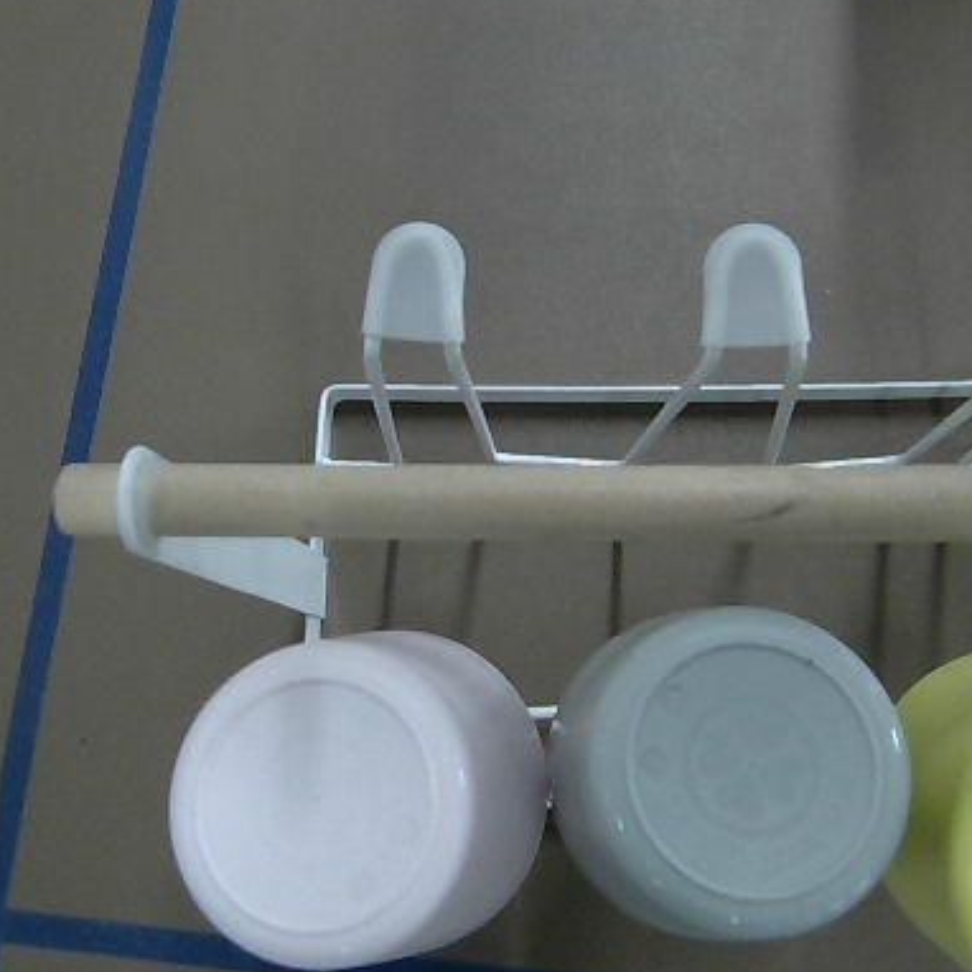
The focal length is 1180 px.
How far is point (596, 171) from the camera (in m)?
0.412
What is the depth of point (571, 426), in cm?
38.5
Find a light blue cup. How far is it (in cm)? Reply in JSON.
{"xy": [729, 754], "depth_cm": 20.8}
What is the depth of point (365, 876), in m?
0.207
